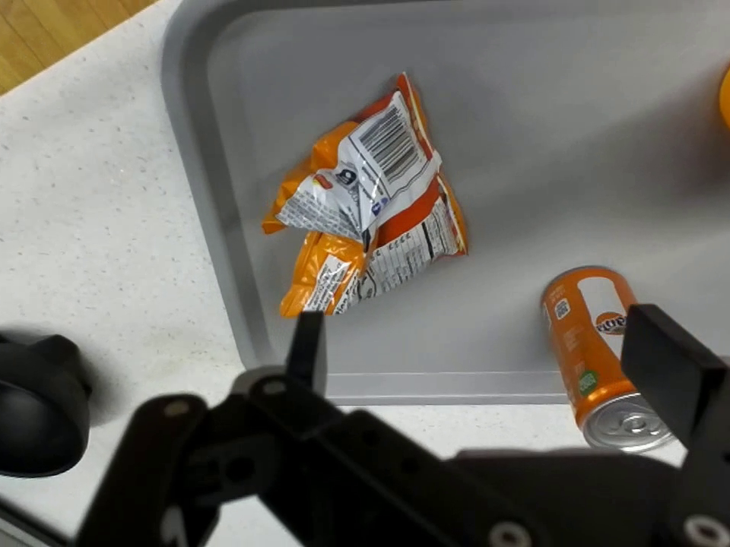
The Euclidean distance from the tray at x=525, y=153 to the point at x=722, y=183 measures 11.7cm.
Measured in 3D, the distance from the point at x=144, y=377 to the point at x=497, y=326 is 28.1cm.
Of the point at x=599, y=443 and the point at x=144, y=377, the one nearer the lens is the point at x=599, y=443.
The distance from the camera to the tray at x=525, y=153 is 31.1cm.
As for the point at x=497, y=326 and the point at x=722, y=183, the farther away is the point at x=497, y=326.
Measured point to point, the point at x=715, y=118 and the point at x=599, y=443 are 18.6cm apart.
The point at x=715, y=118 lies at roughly 29.3cm from the camera.
